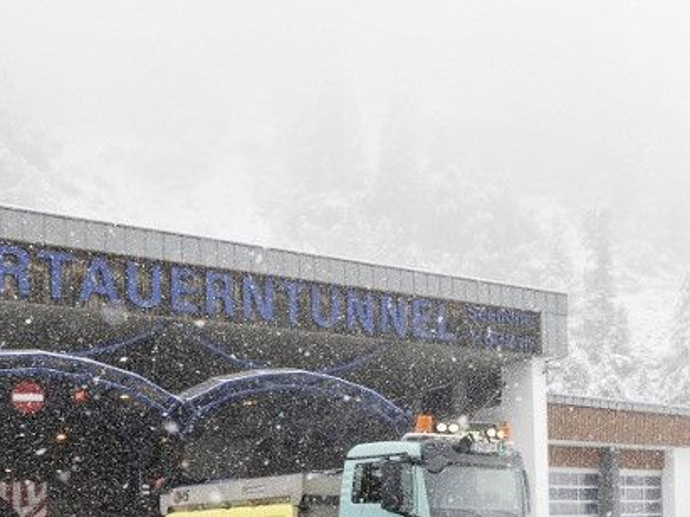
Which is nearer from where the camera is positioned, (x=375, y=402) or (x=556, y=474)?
(x=375, y=402)

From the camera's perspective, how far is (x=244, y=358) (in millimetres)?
28961

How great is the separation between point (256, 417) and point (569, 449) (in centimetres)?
1050

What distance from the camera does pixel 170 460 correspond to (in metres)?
33.1

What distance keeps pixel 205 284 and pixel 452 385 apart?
9.48 m

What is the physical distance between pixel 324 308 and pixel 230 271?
2.34 metres

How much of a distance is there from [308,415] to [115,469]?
781 cm

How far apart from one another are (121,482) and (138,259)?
565 inches

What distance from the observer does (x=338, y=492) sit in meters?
14.3

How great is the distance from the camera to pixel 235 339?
26619mm

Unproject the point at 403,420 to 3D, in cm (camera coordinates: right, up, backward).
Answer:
(142, -395, -2965)

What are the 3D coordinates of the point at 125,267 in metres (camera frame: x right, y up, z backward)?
(-4.14, -0.18, -22.80)

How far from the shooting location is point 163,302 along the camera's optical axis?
23.2 m

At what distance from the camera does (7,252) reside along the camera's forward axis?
70.4 feet

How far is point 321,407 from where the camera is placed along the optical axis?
30.2 m

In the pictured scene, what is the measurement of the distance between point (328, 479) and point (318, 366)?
50.8 ft

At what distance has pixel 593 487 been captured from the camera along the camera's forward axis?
1468 inches

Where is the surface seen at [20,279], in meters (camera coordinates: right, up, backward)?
(-5.78, -0.37, -21.49)

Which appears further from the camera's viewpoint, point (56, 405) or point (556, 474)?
point (556, 474)

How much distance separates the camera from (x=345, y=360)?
29.3m
